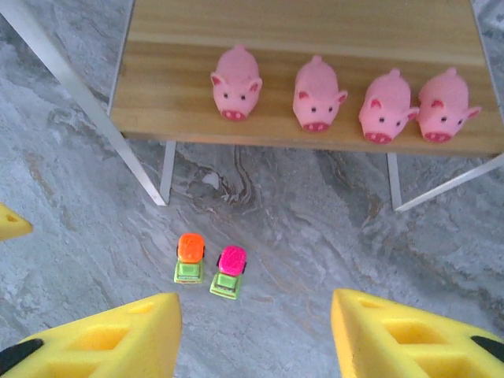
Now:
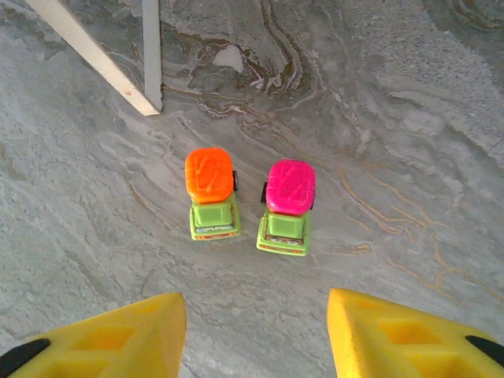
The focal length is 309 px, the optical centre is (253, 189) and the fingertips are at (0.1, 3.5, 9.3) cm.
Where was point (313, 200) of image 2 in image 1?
[244, 269]
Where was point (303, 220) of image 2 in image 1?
[236, 279]
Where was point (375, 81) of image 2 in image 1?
[289, 206]
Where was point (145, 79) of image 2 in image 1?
[161, 183]
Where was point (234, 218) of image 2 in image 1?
[200, 273]
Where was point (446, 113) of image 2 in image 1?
[323, 230]
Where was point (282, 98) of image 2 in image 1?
[237, 207]
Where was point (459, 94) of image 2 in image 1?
[331, 221]
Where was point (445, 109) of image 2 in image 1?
[323, 228]
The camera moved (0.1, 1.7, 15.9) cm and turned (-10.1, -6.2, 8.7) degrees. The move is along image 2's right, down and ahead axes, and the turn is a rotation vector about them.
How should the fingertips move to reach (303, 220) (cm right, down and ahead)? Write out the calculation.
Match in image 1: (236, 279)
Lens distortion: small
Corrected for the turn = (236, 279) rotated by (10.1, 6.2, -8.7) degrees = (279, 221)
Disparity in x = 279 - 303 = -24 px
Pixels from centre = 279 - 253 = 26 px
Depth = (focal length * move right - pixels from centre * move ahead) / disparity = (309 * 0.1 - 26 * 15.9) / (-24) = (30.9 - 413.4) / (-24) = -382.5 / (-24) = 15.9 cm
Right of the camera = (x - centre x) * depth / focal length = (303 - 253) * 15.9 / 309 = 2.6 cm
Down from the camera = (y - centre y) * depth / focal length = (220 - 189) * 15.9 / 309 = 1.6 cm
Offset = (right, down, depth) - fingertips = (2.6, 1.6, 15.9) - (0.1, 3.5, 9.3) = (2.5, -1.9, 6.6) cm
Between the fingers? no
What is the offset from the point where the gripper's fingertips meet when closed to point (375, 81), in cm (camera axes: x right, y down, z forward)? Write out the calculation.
Match in image 1: (289, 206)
Lens distortion: small
Corrected for the turn = (289, 206) rotated by (10.1, 6.2, -8.7) degrees = (322, 143)
Disparity in y = 143 - 81 = 62 px
Pixels from centre = 143 - 189 = -46 px
Depth = (focal length * move down - pixels from centre * move ahead) / disparity = (309 * 1.7 - (-46) * 15.9) / 62 = (525.3 - (-731.4)) / 62 = 1256.7 / 62 = 20.3 cm
Right of the camera = (x - centre x) * depth / focal length = (375 - 253) * 20.3 / 309 = 8.0 cm
Down from the camera = (y - centre y) * depth / focal length = (81 - 189) * 20.3 / 309 = -7.1 cm
Offset = (right, down, depth) - fingertips = (8.0, -7.1, 20.3) - (0.1, 3.5, 9.3) = (7.9, -10.6, 11.0) cm
Between the fingers? no
